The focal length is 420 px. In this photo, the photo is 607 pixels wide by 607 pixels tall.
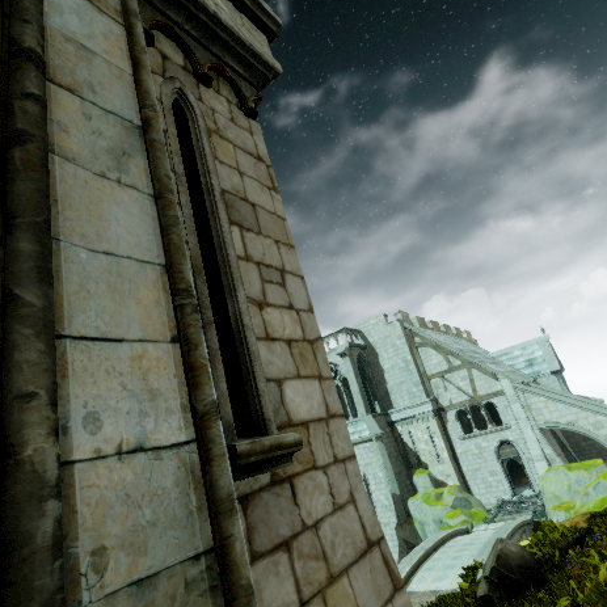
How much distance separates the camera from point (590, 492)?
37.4ft

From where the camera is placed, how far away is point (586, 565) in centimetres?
883

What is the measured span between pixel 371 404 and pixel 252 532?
35.9 metres

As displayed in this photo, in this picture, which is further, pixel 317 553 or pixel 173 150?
pixel 173 150

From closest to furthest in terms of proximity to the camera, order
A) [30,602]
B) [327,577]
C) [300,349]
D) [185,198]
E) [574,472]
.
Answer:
1. [30,602]
2. [327,577]
3. [185,198]
4. [300,349]
5. [574,472]

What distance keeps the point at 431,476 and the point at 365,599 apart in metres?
28.1

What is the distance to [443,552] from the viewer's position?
59.6 feet

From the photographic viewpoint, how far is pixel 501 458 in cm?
2775

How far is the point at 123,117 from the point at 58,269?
807 mm

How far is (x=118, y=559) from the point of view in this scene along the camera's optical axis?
100 cm

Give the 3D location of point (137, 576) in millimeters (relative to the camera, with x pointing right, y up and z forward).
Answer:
(-401, -655, 1012)

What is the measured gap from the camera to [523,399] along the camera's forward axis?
89.3 ft

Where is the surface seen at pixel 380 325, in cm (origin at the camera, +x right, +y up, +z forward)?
(603, -173, 3301)

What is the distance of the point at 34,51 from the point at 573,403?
30.4 metres

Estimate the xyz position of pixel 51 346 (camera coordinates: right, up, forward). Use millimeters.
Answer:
(-630, -108, 1037)

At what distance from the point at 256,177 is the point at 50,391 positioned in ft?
8.58

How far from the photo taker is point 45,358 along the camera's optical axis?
3.30 ft

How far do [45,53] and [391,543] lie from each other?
30.6m

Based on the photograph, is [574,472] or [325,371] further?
[574,472]

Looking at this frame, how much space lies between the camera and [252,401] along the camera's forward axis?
228 centimetres

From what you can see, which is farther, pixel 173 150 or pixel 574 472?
pixel 574 472

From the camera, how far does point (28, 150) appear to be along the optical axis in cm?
120

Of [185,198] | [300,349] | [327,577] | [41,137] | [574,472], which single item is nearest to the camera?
[41,137]
